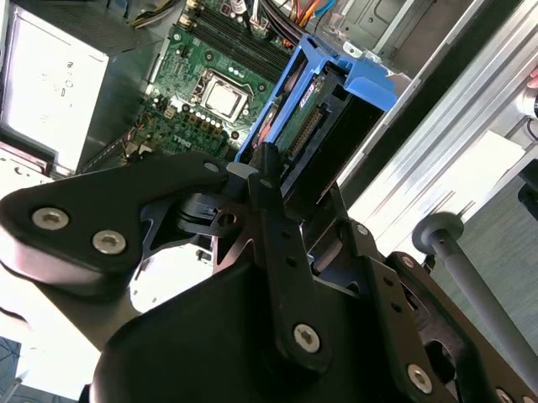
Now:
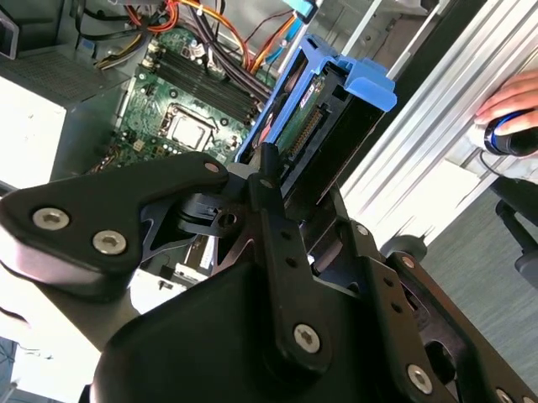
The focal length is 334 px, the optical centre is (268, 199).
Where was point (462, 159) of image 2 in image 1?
[507, 129]
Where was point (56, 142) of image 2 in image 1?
[96, 94]
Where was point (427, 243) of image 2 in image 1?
[464, 221]
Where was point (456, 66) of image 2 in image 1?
[509, 26]
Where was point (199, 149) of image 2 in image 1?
[233, 117]
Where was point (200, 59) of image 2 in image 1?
[241, 16]
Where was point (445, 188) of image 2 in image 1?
[488, 161]
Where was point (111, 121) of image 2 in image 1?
[141, 88]
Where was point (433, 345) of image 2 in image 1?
on the gripper
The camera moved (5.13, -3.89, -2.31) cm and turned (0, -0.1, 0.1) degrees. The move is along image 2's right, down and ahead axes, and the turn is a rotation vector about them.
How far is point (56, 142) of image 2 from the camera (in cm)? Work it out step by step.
In image 1: (96, 94)
Lens distortion: small
Without the rotation = (96, 94) rotated by (0, 0.1, -0.1) degrees = (97, 94)
Shift in y = 94 - 142 = -48 px
Pixels from centre = 94 - 199 = -105 px
Depth = (focal length * move down - pixels from centre * move ahead) / shift = (334 * (-3.89) - (-105) * (-2.31)) / (-48) = (-1299.26 - 242.55) / (-48) = -1541.81 / (-48) = 32.1 cm
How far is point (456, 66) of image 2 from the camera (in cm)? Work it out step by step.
In image 1: (509, 26)
Lens distortion: small
Without the rotation = (509, 26) rotated by (0, 0.1, -0.1) degrees = (510, 25)
Shift in x = 510 - 456 = 54 px
Pixels from centre = 510 - 268 = 242 px
Depth = (focal length * move right - pixels from centre * move ahead) / shift = (334 * 5.13 - 242 * (-2.31)) / 54 = (1713.42 - (-559.02)) / 54 = 2272.44 / 54 = 42.1 cm
